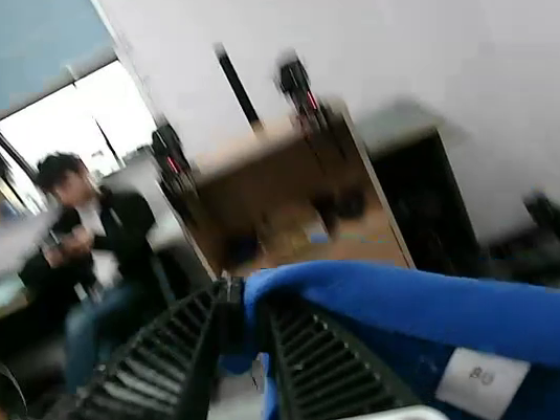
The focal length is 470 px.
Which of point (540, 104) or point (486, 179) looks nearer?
point (540, 104)

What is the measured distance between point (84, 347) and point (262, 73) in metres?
1.261

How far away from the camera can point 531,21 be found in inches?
51.85

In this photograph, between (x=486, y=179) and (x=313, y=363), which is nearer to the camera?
(x=313, y=363)

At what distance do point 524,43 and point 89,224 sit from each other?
1.663 m

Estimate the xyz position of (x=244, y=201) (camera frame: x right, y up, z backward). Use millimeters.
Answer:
(-123, 29, -1642)

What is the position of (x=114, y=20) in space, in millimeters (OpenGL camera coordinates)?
(-684, 783, -1943)

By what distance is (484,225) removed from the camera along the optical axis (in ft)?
6.860

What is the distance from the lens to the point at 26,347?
230.1cm

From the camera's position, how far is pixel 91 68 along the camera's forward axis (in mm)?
2082

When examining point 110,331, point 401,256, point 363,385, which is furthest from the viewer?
point 110,331

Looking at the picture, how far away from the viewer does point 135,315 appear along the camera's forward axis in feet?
6.117

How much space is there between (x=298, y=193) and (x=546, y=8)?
852mm

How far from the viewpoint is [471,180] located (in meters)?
2.004

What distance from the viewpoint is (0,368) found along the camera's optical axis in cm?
232.2

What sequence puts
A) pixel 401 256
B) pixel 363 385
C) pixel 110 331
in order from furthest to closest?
1. pixel 110 331
2. pixel 401 256
3. pixel 363 385

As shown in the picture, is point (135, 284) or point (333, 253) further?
point (135, 284)

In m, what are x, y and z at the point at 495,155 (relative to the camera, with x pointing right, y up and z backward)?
(0.847, 0.214, -1.906)

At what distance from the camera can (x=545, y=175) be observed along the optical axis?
184.4 cm

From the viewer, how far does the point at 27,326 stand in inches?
88.06

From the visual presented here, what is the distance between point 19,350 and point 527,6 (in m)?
2.515

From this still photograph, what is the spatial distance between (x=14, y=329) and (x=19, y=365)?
22.8 centimetres

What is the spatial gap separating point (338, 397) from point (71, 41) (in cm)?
230.3
